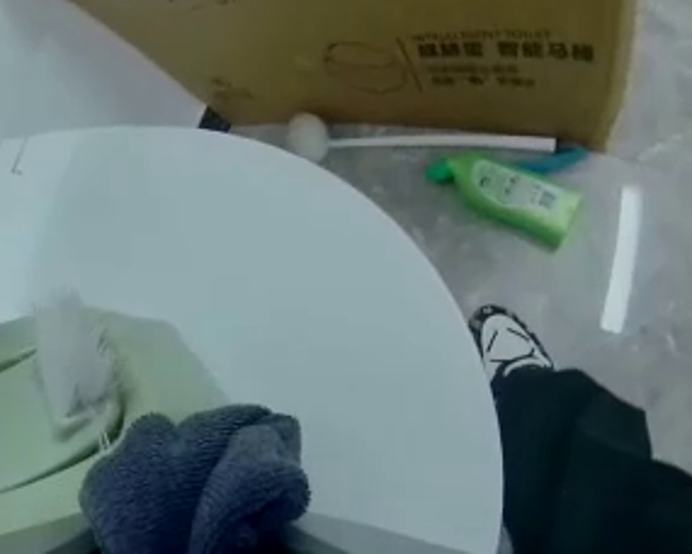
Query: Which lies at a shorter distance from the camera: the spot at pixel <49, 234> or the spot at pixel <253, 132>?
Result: The spot at pixel <49, 234>
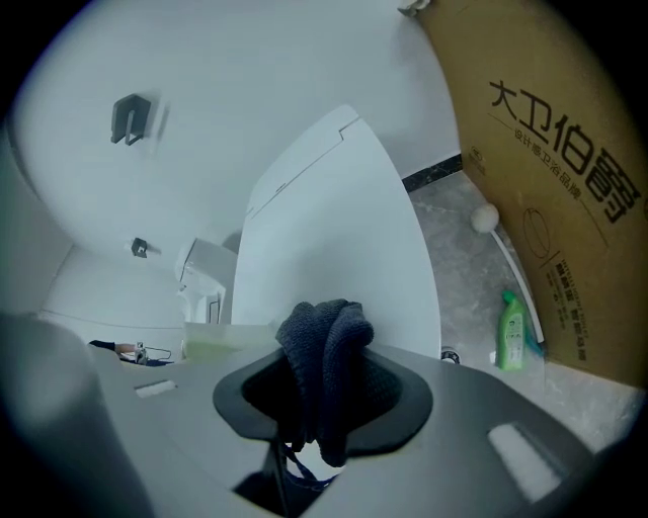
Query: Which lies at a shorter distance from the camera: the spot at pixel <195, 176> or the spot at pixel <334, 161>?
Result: The spot at pixel <334, 161>
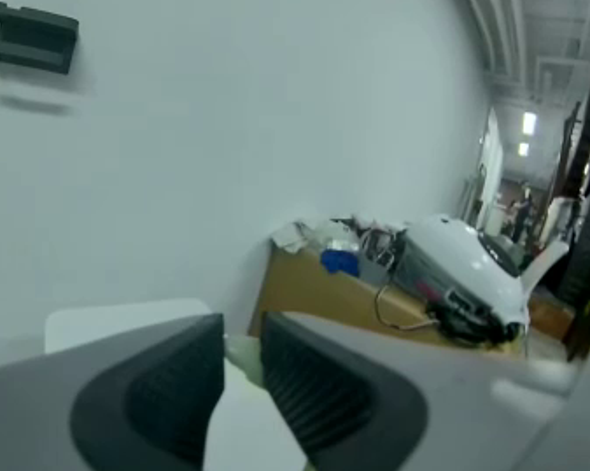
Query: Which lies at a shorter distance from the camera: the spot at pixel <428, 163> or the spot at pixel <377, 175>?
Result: The spot at pixel <377, 175>
